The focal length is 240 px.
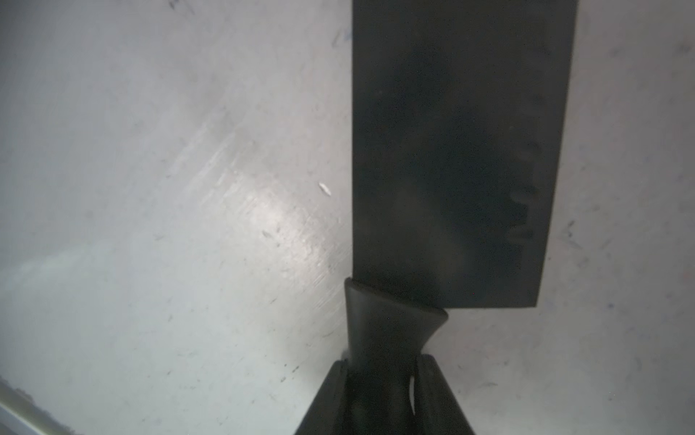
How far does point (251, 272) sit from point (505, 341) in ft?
0.317

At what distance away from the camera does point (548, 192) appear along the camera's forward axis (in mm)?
78

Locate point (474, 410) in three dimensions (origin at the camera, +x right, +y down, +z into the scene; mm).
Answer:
(48, 70, 97)

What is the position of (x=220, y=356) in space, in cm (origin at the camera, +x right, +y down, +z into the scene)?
(-5.3, 5.0, 9.7)

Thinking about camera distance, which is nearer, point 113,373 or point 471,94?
point 471,94

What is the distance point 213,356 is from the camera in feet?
0.318

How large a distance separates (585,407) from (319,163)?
136 mm

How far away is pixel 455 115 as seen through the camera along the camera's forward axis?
7.5cm

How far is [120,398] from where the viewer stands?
0.102 meters

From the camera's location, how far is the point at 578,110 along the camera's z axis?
2.92 inches

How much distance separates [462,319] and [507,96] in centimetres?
7.0

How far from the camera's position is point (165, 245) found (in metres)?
0.087

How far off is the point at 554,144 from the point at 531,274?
4.0 cm

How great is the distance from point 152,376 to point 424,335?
0.363ft

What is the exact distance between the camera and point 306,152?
8.0cm

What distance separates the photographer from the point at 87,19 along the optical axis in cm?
7.3

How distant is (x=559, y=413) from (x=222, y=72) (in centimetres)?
16.9

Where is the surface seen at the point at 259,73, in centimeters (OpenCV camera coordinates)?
(-2.9, -4.3, 7.5)

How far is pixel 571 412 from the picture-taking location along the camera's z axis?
97 mm

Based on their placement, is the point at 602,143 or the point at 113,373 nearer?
the point at 602,143
